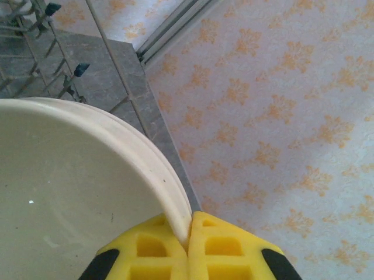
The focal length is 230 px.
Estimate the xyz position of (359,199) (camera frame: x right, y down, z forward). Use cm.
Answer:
(28.0, 10.1, 37.3)

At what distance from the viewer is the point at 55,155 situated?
11.0cm

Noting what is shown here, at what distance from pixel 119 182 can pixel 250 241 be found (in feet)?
0.229

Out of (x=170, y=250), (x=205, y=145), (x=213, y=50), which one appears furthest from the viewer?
(x=205, y=145)

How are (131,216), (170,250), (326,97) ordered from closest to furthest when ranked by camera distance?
1. (170,250)
2. (131,216)
3. (326,97)

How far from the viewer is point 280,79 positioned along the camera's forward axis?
0.413m

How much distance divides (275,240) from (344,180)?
0.185 meters

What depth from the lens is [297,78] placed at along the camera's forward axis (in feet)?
1.301

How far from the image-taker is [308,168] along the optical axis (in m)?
0.411

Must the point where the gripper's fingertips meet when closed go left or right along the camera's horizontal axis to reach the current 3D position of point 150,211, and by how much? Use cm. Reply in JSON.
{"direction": "left", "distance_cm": 1.9}

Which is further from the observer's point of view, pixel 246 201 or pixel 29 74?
pixel 246 201

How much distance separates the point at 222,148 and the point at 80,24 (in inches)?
14.60

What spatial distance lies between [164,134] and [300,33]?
316 mm

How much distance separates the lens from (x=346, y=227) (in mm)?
390

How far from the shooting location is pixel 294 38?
15.29 inches

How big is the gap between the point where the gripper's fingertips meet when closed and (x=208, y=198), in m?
0.476

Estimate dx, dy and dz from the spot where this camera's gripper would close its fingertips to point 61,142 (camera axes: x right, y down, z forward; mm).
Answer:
(-60, -33, 12)

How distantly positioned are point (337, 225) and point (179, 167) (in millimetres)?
311

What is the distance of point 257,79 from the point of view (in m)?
0.438

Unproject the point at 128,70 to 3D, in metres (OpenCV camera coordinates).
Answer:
(-0.131, -0.145, 0.489)

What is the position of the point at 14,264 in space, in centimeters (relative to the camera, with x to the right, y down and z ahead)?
(-8.9, 6.4, 11.5)

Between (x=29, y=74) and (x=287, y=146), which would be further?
(x=287, y=146)

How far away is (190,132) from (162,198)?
0.486m

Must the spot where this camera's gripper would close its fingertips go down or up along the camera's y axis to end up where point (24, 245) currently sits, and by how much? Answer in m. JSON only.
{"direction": "down", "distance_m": 0.021}

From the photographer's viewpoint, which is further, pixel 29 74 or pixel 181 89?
pixel 181 89

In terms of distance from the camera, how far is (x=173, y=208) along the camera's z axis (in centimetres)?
6.9

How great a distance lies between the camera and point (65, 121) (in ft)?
0.218
